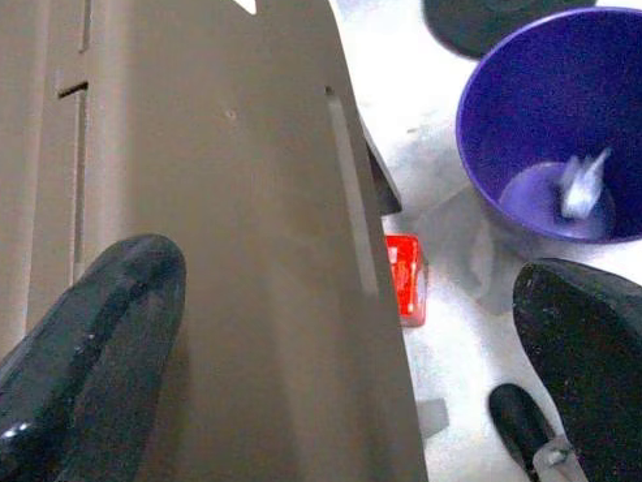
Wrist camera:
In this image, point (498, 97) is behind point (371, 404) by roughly 0.395 m.
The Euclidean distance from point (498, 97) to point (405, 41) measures 0.368 m.
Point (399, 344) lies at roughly 0.285 m from the camera.
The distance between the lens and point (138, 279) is 0.079 m.
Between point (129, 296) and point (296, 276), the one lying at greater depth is point (296, 276).
